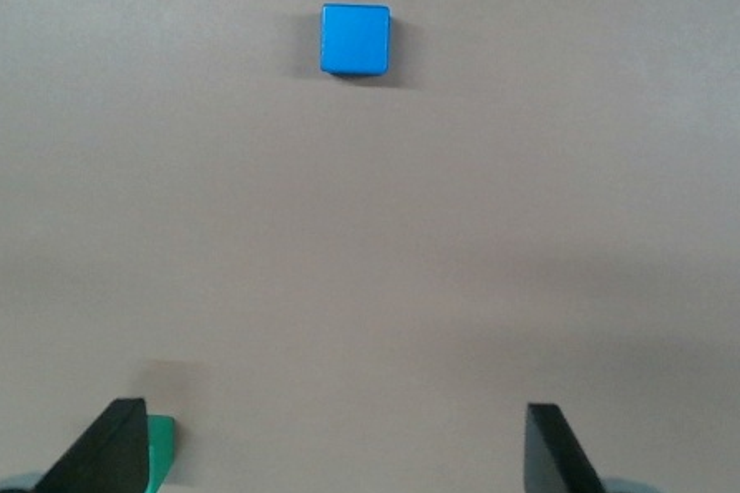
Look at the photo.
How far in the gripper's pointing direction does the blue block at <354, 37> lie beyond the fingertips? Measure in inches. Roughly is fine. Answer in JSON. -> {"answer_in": 13}
